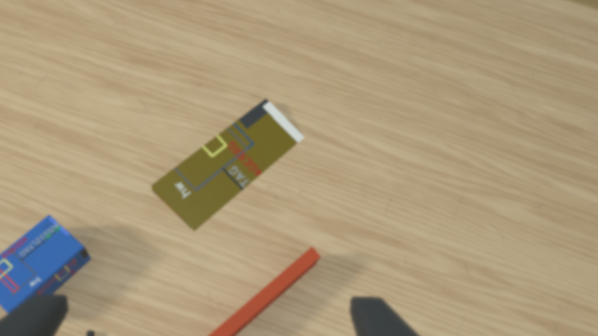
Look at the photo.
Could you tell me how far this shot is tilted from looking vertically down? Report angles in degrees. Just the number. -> 33
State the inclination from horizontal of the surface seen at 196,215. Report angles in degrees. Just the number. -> 10
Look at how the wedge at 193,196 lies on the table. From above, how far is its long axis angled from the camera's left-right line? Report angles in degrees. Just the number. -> 49
